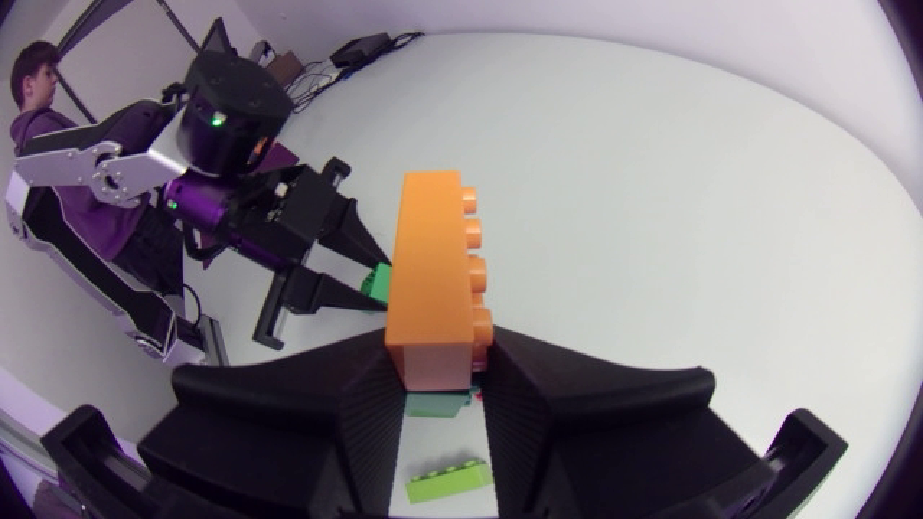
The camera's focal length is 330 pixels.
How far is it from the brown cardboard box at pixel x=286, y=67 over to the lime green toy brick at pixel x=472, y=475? 231.2 cm
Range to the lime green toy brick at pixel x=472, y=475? 19.7 cm
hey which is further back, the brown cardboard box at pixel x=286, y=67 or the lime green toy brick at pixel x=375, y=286 the brown cardboard box
